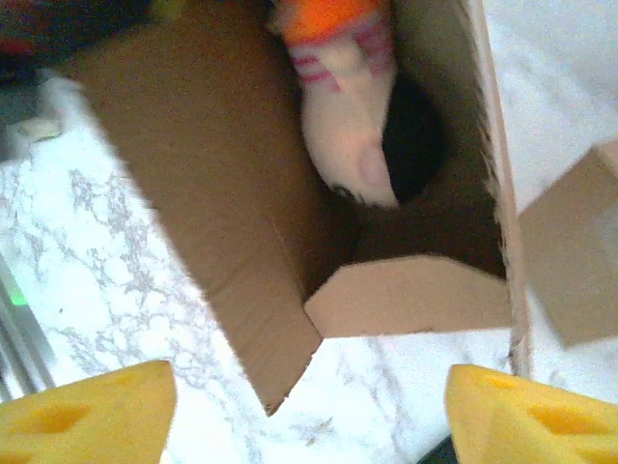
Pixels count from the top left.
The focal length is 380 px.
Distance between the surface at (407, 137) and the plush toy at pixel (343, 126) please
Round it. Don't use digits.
Four centimetres.
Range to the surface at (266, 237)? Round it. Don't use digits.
Twenty-four centimetres.
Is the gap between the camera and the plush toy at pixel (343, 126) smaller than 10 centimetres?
No.
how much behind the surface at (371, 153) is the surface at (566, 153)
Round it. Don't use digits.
Twenty-one centimetres.
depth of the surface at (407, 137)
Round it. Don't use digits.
Twenty-six centimetres.
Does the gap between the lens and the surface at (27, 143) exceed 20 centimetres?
Yes.
